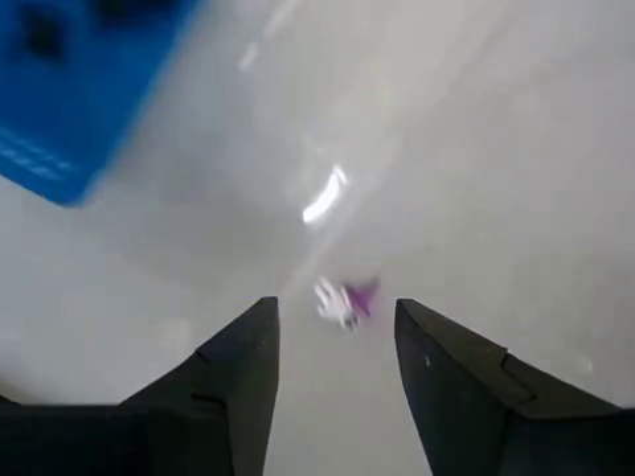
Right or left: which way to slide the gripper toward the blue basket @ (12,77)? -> It's left for the blue basket @ (12,77).
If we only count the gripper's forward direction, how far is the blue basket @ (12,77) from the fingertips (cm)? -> 13.0 cm ahead.
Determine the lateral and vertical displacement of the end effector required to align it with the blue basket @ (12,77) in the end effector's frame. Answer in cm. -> It's 15.4 cm to the left and 6.0 cm up in the gripper's frame.
